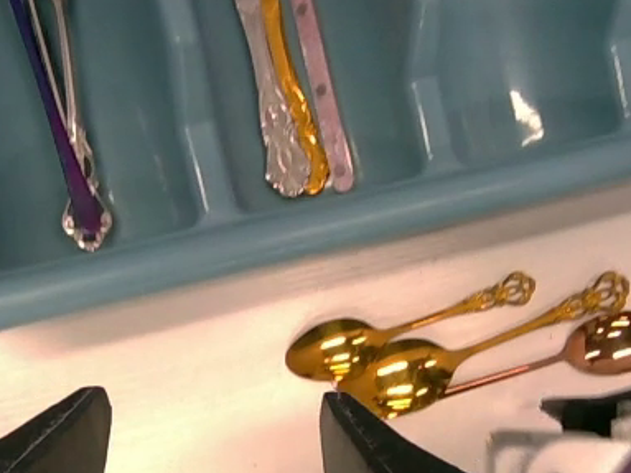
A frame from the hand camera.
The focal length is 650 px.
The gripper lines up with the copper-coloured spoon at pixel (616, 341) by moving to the right.
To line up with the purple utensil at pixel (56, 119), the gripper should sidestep left.
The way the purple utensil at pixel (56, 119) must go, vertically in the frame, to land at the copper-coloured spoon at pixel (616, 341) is down.
